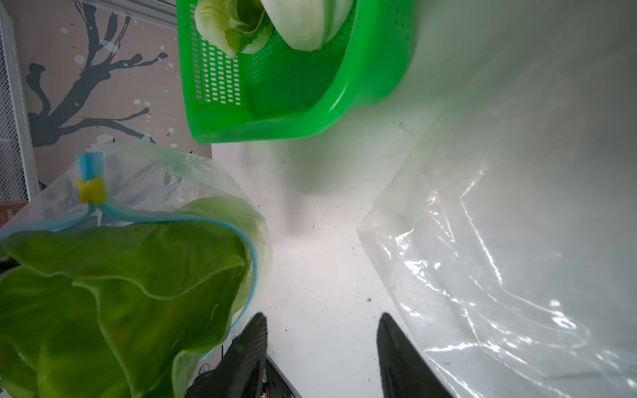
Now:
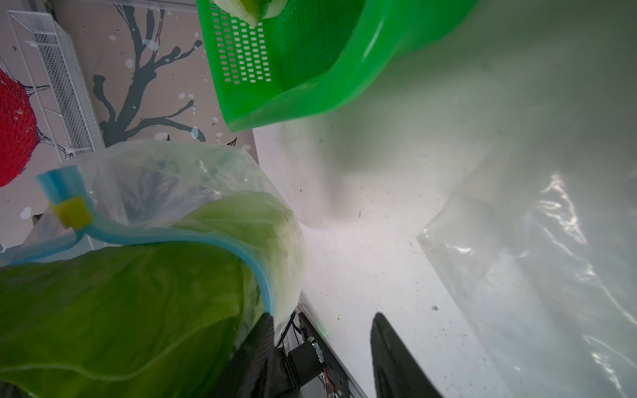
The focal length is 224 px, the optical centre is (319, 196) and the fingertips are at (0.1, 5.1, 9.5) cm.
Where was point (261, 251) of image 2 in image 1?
[251, 234]
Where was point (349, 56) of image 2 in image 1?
[323, 106]
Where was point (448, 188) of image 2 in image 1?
[375, 200]
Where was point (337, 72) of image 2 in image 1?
[314, 114]
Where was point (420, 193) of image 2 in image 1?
[361, 207]
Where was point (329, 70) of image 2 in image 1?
[308, 111]
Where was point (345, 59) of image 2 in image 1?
[321, 107]
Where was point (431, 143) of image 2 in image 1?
[370, 171]
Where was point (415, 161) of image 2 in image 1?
[358, 183]
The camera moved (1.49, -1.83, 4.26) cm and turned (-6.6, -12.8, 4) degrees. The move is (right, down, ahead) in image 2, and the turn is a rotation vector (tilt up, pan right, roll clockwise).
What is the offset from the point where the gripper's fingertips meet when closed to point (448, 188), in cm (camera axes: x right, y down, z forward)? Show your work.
Match in image 1: (375, 200)
Lens distortion: small, but non-square pixels can throw off triangulation
Estimated depth ≈ 15.7 cm
Right of the camera = (x − centre x) × depth / focal length = (448 − 319) × 15.7 / 224 = 9.0 cm
Down from the camera = (y − centre y) × depth / focal length = (188 − 196) × 15.7 / 224 = -0.6 cm
From the fingertips = (right, down, depth) − fingertips = (9.0, -0.6, 15.7) − (0.1, 5.1, 9.5) = (8.9, -5.7, 6.2) cm
Between the fingers? no
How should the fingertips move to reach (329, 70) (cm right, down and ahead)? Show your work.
Match in image 1: (308, 111)
Lens distortion: small
Without the rotation = (308, 111) rotated by (6.6, 12.8, -4) degrees = (352, 78)
Disparity in x = 352 − 329 = 23 px
Pixels from centre = 352 − 319 = 33 px
Depth = (focal length × move right − pixels from centre × move ahead) / disparity = (224 × 1.49 − 33 × 4.26) / 23 = (333.76 − 140.58) / 23 = 193.18 / 23 = 8.4 cm
Right of the camera ≈ 0.4 cm
Down from the camera ≈ -4.4 cm
From the fingertips = (right, down, depth) − fingertips = (0.4, -4.4, 8.4) − (0.1, 5.1, 9.5) = (0.3, -9.5, -1.1) cm
Between the fingers? no
